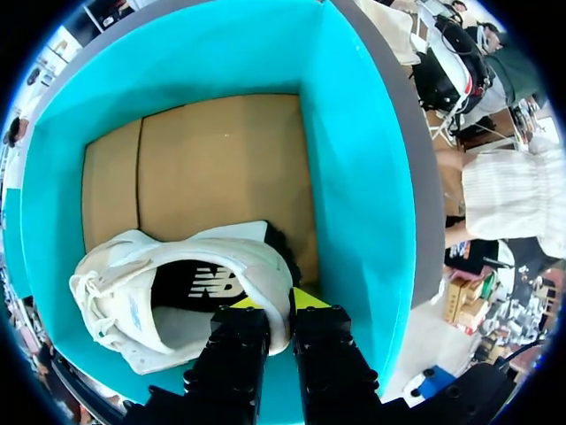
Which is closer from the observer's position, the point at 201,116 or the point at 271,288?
the point at 271,288

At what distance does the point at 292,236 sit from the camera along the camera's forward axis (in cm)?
19.6

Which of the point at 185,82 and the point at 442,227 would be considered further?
the point at 442,227

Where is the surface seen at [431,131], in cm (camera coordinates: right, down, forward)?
(26.5, -15.1, 22.5)

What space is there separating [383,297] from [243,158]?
0.178 metres

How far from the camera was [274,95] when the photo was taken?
19.3cm

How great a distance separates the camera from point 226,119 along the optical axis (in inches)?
7.40

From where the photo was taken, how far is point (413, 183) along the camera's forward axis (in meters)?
0.219

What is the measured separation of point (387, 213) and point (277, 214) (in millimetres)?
127

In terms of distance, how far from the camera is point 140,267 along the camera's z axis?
0.097 m

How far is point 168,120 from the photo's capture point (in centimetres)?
18.1

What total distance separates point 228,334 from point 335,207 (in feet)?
0.377

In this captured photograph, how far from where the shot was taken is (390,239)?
3.11 inches

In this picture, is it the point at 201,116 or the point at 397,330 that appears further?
the point at 201,116

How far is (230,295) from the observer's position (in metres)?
0.143

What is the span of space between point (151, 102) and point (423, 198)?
391 millimetres

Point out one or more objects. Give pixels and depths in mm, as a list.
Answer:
- shoe (178, 293): 132 mm

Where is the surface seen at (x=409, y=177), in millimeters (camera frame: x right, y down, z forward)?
(54, -17, 65)
